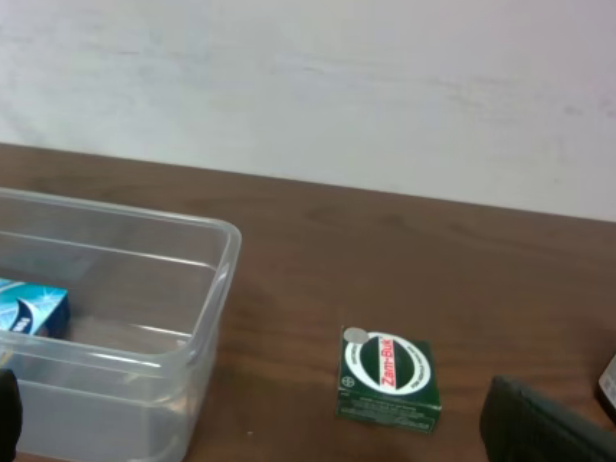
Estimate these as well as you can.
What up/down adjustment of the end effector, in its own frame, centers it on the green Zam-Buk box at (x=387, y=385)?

The up/down offset of the green Zam-Buk box at (x=387, y=385) from the tool axis, in gripper coordinates, is 13.2cm down.

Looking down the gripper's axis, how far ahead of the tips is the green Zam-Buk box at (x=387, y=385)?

The axial distance from the jaws to the green Zam-Buk box is 15.6cm.

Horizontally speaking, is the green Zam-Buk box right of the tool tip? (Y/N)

Y.

